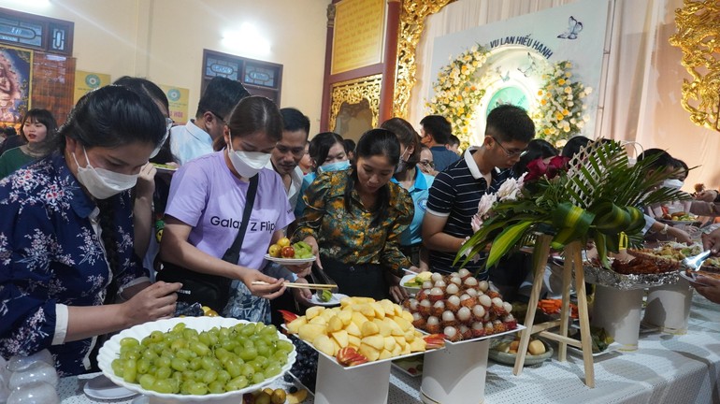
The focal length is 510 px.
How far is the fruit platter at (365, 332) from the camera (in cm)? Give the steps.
Edges: (285, 323), (444, 343)
Actual span ≈ 32.9 cm
Apparent span = √((444 - 285)² + (343 - 323)²) = 160 px
Depth = focal length · actual span / apparent span = 510 · 32.9 / 160 = 104.9 cm
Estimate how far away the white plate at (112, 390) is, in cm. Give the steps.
Edges: (83, 388), (137, 393)
Actual span ≈ 11.6 cm
Apparent span = √((137 - 83)² + (393 - 388)²) = 54 px
Depth = focal length · actual span / apparent span = 510 · 11.6 / 54 = 109.6 cm
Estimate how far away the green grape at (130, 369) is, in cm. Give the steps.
Edges: (130, 358), (129, 382)
Actual span ≈ 3.9 cm
Apparent span = √((130 - 129)² + (382 - 358)²) = 24 px
Depth = focal length · actual span / apparent span = 510 · 3.9 / 24 = 82.9 cm
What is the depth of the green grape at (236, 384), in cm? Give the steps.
Edges: (226, 389), (247, 379)
Actual span ≈ 3.9 cm
Apparent span = √((247 - 226)² + (389 - 379)²) = 23 px
Depth = focal length · actual span / apparent span = 510 · 3.9 / 23 = 86.5 cm
